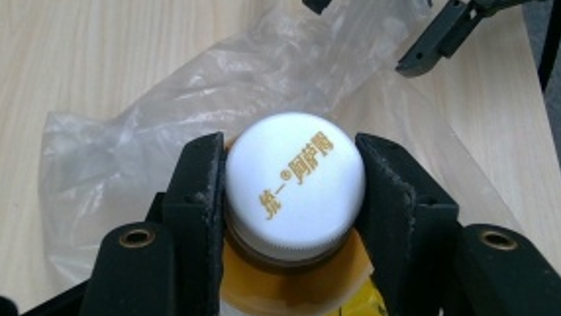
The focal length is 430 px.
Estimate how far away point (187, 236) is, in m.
0.07
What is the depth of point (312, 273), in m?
0.10
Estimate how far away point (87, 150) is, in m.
0.26
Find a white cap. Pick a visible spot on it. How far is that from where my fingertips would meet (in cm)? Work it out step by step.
Where the fingertips would meet: pixel (289, 169), depth ≈ 11.4 cm
White cap: pixel (295, 185), depth ≈ 8.9 cm
Forward = object depth - fingertip depth = 8.9 - 11.4 = -2.5 cm
Right of the fingertips ≈ -0.1 cm
Down from the fingertips ≈ 0.2 cm
Total distance = sqrt(forward^2 + right^2 + down^2) = sqrt((-2.5)^2 + (-0.1)^2 + 0.2^2) = 2.5 cm
